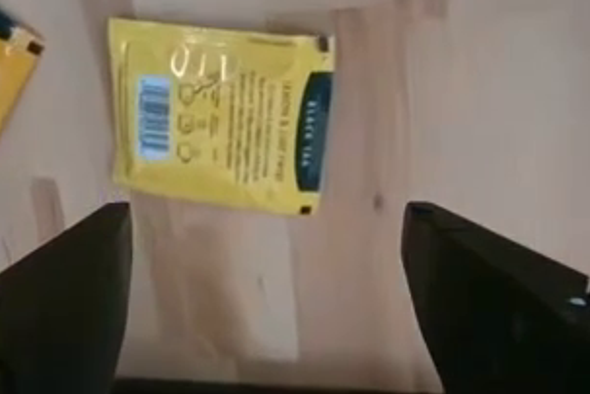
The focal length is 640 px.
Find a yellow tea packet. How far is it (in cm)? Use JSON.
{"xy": [221, 92], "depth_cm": 21.4}
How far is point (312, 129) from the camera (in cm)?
21.3
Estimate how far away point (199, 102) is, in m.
0.217
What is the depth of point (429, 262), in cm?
9.7
